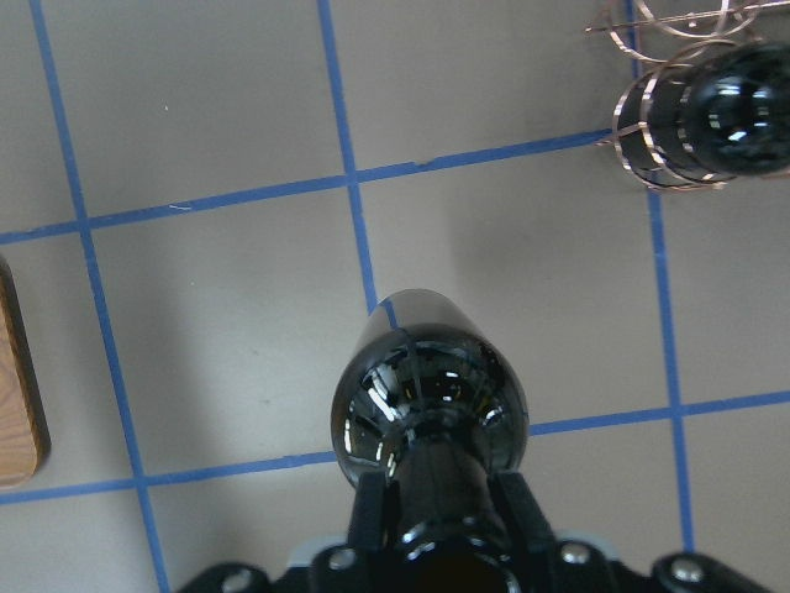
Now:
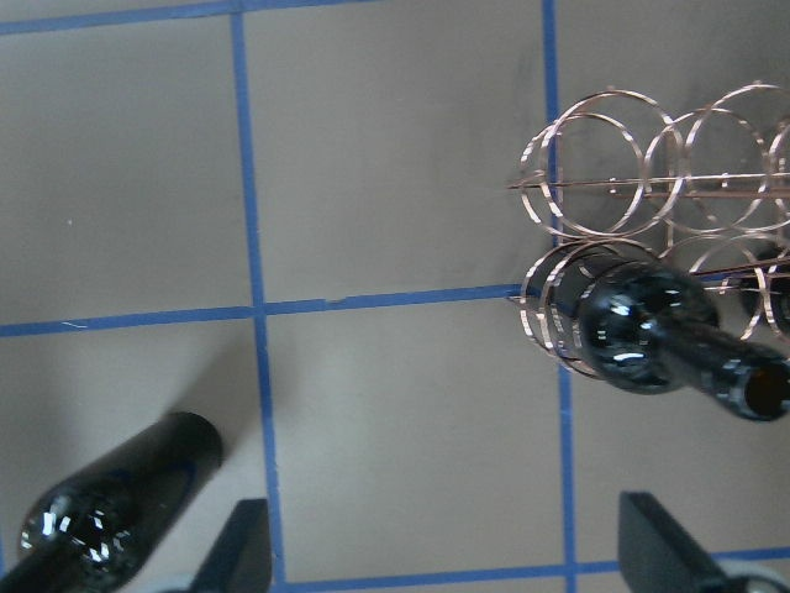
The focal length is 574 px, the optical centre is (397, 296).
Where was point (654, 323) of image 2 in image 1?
[767, 89]
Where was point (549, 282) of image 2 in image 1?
[646, 100]
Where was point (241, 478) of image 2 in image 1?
[347, 343]
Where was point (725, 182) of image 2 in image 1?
out of view
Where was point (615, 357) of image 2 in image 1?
[730, 138]
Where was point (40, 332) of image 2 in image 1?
[149, 218]
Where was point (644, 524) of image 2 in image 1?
on the gripper
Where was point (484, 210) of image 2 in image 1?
[566, 57]
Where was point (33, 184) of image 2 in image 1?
[131, 76]
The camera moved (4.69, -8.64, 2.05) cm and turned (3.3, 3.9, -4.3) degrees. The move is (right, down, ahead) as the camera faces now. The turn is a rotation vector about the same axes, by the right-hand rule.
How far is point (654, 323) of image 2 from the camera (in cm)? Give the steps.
In image 1: (767, 89)
Lens distortion: small
With the camera's turn undone = (767, 89) rotated by (-3.3, -3.9, 4.3) degrees = (721, 158)
Parallax in y = 158 - 323 = -165 px
Pixels from centre = 158 - 296 = -138 px
Depth = (focal length * move down - pixels from centre * move ahead) / parallax = (574 * (-8.64) - (-138) * 2.05) / (-165) = (-4959.36 - (-282.9)) / (-165) = -4676.46 / (-165) = 28.3 cm
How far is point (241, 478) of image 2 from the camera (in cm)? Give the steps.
In image 1: (347, 343)
Lens distortion: small
With the camera's turn undone = (347, 343) rotated by (-3.3, -3.9, 4.3) degrees = (302, 372)
Parallax in y = 372 - 478 = -106 px
Pixels from centre = 372 - 296 = 76 px
Depth = (focal length * move down - pixels from centre * move ahead) / parallax = (574 * (-8.64) - 76 * 2.05) / (-106) = (-4959.36 - 155.8) / (-106) = -5115.16 / (-106) = 48.3 cm
